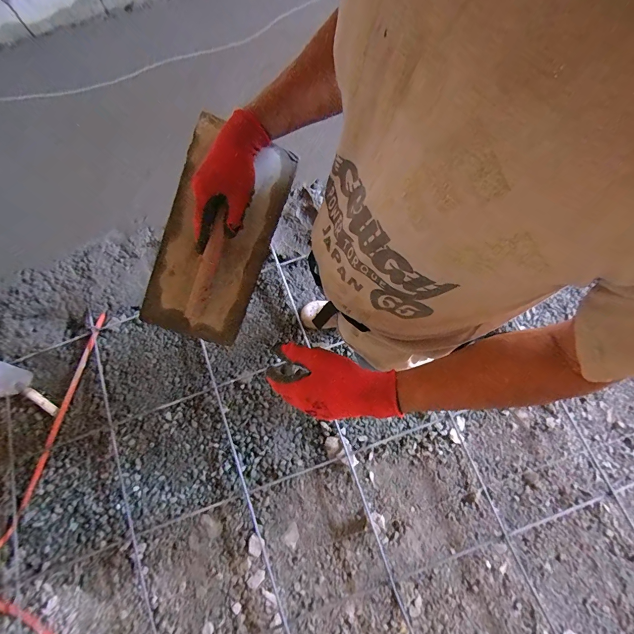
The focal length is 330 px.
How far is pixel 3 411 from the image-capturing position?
1.246 meters

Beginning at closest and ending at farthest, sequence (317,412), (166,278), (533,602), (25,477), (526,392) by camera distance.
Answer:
1. (526,392)
2. (317,412)
3. (166,278)
4. (533,602)
5. (25,477)

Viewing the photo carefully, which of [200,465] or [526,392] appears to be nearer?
[526,392]

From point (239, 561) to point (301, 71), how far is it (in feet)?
4.610

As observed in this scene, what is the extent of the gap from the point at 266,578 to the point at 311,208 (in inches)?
56.39

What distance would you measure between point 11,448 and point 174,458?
60.2cm

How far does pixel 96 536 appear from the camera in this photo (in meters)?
1.163

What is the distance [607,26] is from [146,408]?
1461mm

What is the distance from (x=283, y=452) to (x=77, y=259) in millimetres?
1142

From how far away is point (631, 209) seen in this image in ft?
0.476

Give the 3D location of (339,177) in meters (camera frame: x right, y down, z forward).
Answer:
(0.024, -0.151, 0.354)

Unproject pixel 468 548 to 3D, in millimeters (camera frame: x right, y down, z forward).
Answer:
(530, 810, 1153)

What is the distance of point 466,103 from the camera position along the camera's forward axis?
17.5 centimetres

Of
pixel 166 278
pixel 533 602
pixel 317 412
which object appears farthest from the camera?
pixel 533 602

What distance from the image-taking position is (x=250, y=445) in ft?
4.082

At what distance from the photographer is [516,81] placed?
0.153 meters

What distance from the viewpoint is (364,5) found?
21.6cm

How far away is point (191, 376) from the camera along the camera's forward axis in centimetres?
131.8

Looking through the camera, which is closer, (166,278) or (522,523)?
(166,278)

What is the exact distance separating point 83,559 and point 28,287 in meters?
1.029

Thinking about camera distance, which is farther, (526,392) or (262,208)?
(262,208)

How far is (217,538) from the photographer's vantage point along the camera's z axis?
117.2 centimetres

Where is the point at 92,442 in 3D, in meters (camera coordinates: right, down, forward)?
(-0.845, 0.473, 1.240)
